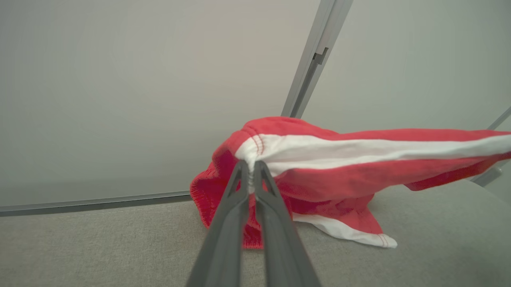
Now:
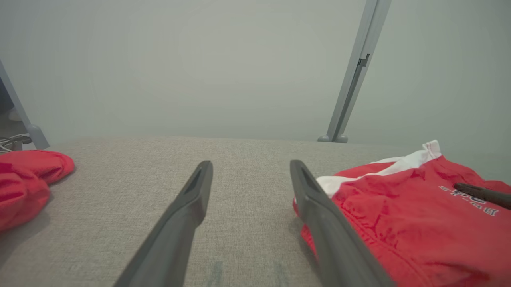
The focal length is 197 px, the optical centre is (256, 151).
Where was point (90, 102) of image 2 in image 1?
out of view
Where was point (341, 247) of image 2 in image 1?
on the gripper
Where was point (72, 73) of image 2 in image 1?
out of view
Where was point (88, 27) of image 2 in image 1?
out of view
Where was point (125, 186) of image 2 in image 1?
out of view
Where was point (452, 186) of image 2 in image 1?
out of view
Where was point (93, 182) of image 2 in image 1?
out of view
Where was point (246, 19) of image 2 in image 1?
out of view
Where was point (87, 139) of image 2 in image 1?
out of view
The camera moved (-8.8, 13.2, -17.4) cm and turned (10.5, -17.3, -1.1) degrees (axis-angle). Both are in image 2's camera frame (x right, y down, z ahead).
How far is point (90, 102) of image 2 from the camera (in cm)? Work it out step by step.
Match in image 1: out of view, so can't triangulate
Depth: about 56.4 cm
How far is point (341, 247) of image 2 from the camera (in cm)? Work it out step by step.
Match in image 1: it moves with the camera, so can't triangulate
Depth: about 6.0 cm
